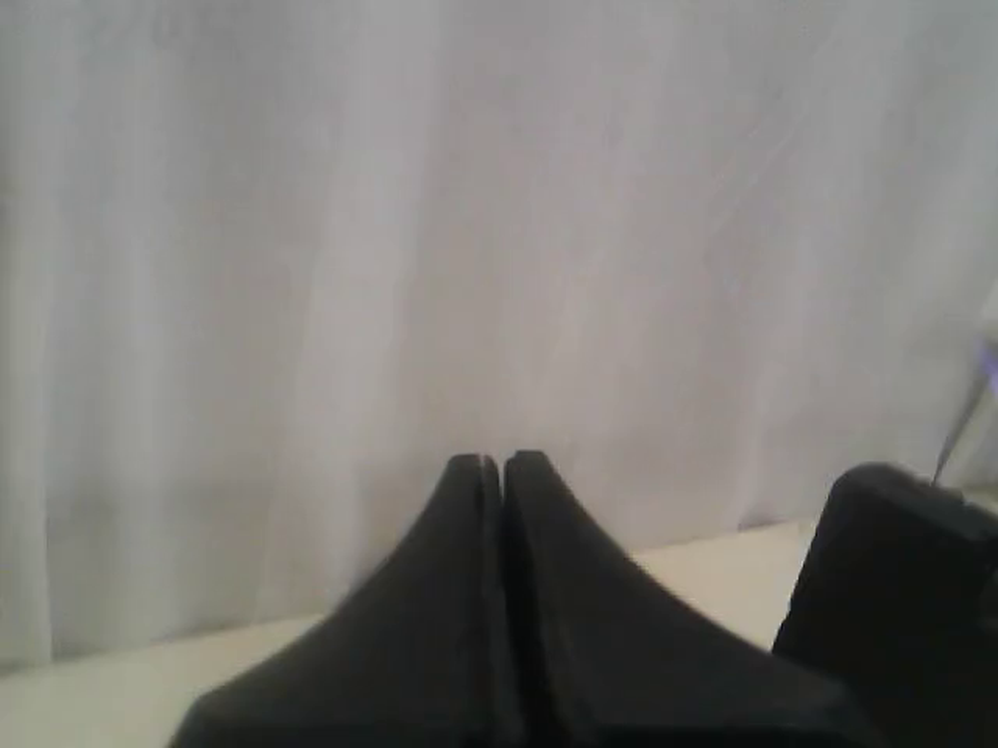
How far must I translate sideways so my jaws align with the case seen at <905, 610>?
=> 8.7 inches to the right.
How far in the gripper's pointing direction does the case seen at <905, 610> lie beyond the fingertips?
=> About 9.5 inches.
